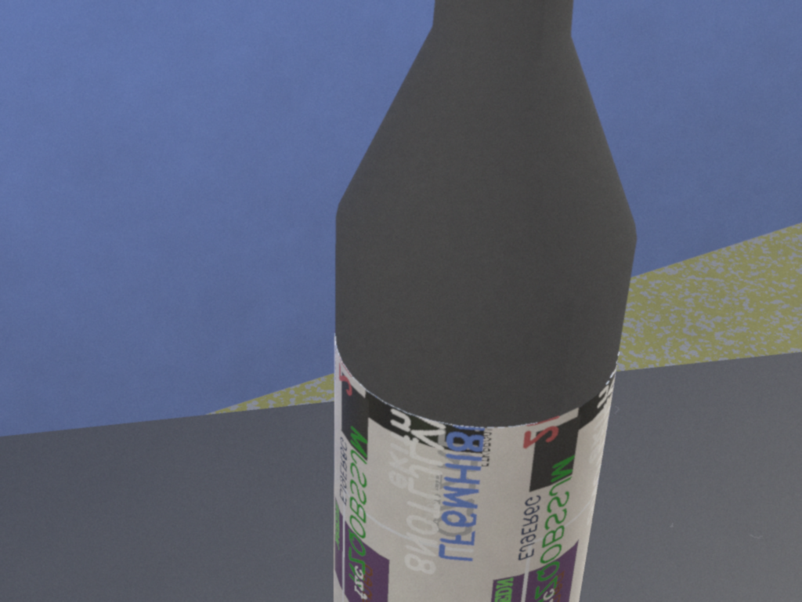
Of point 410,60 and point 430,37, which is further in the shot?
point 410,60

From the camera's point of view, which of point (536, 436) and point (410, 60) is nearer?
point (536, 436)

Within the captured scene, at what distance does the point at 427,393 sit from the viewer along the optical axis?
317mm

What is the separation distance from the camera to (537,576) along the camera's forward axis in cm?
35.7

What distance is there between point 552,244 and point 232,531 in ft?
0.794

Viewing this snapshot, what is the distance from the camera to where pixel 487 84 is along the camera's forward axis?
28.9cm

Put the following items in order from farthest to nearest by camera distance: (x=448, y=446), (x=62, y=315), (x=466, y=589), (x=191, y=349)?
(x=191, y=349) > (x=62, y=315) > (x=466, y=589) > (x=448, y=446)

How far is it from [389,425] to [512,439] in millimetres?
31

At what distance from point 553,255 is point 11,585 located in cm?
26.9

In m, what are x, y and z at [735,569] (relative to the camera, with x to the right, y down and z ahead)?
(0.125, 0.100, 0.488)

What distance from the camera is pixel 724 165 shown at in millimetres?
1079

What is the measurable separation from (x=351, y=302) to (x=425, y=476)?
49 millimetres

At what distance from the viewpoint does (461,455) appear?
0.326m

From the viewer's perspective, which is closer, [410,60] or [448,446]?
[448,446]

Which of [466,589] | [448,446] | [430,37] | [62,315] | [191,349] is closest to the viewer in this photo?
[430,37]

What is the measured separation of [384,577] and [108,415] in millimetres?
562

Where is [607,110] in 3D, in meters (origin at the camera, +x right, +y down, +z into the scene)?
(0.154, -0.143, 0.977)

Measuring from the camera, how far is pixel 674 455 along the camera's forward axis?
540 millimetres

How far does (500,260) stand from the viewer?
297mm

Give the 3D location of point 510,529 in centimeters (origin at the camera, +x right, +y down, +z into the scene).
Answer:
(2.9, 6.0, 34.2)

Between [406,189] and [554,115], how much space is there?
0.038 metres

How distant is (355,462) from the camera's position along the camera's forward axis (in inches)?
13.74

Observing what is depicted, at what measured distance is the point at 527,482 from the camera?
333mm
